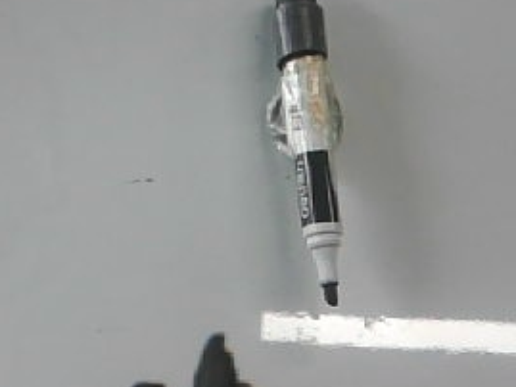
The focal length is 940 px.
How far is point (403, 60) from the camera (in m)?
0.387
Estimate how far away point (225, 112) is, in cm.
38.3
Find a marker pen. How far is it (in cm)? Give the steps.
Location: (307, 144)
Edges: (271, 134), (340, 134)
Size in the image = 340 - 271 = 69 px
True size ≈ 2.8 cm
Distance = focal length * true size / size in the image = 940 * 2.8 / 69 = 38.1 cm
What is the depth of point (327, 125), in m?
0.357
